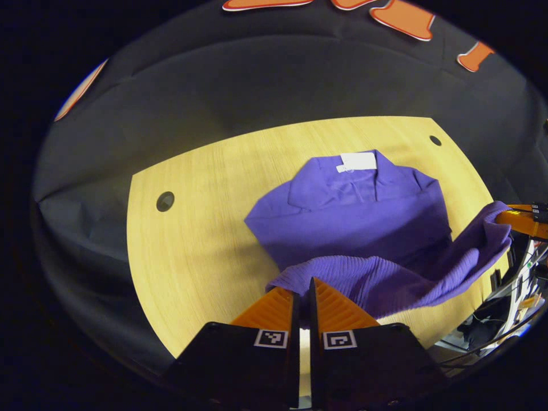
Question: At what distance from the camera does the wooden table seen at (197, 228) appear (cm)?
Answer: 36.0 cm.

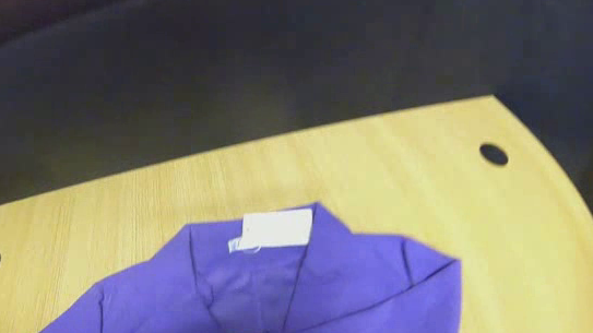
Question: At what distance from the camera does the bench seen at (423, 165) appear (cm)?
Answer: 52.0 cm.

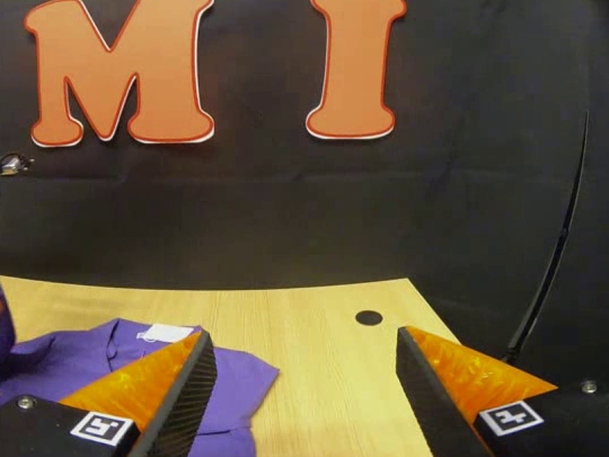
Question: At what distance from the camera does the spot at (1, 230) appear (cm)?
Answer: 60.2 cm.

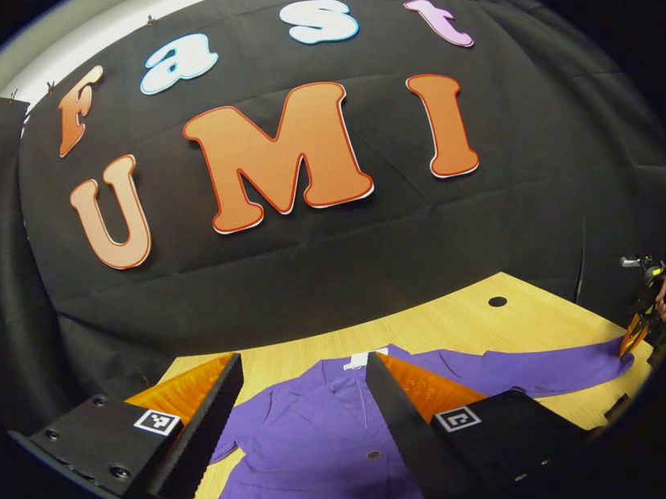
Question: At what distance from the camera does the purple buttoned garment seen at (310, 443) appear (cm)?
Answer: 34.5 cm.

